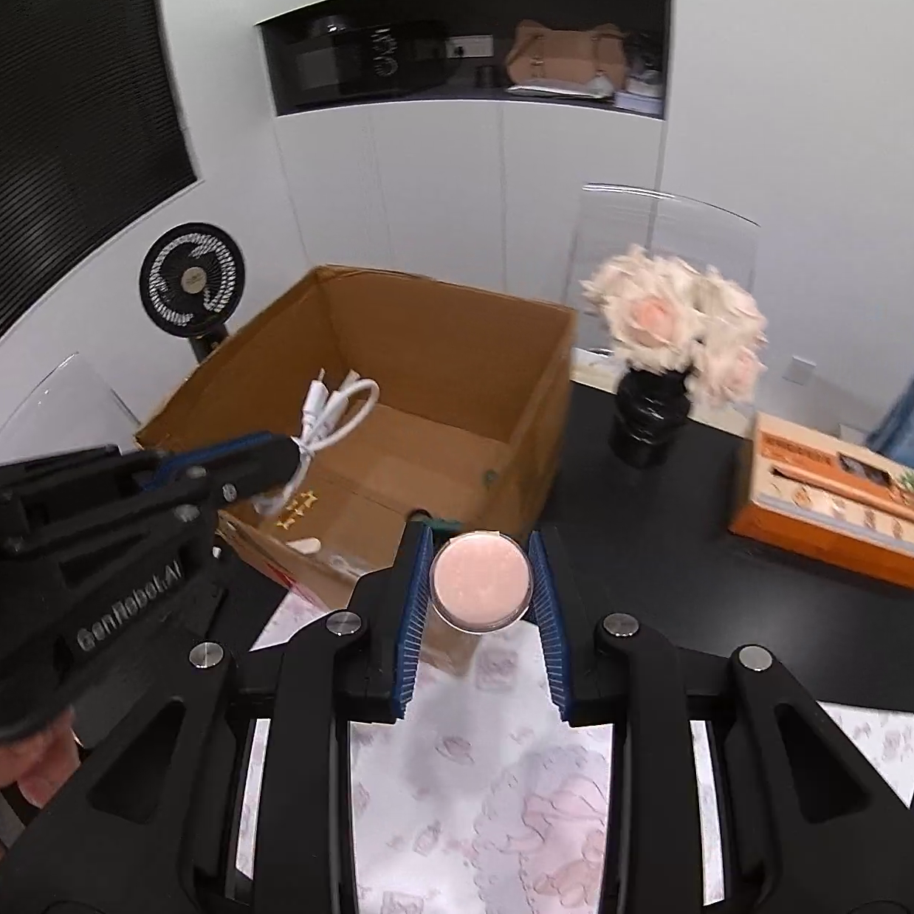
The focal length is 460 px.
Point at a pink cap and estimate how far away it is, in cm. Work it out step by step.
Location: (480, 573)
Edge pixels: (430, 583), (532, 583)
Size in pixels = 532 − 430 = 102 px
Real size ≈ 2.2 cm
Depth = focal length × real size ÷ size in pixels = 460 × 2.2 ÷ 102 = 9.9 cm
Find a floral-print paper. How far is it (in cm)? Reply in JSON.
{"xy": [475, 767], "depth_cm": 32.1}
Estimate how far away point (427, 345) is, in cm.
47.6
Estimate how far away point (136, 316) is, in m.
1.075
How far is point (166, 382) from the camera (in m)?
1.269
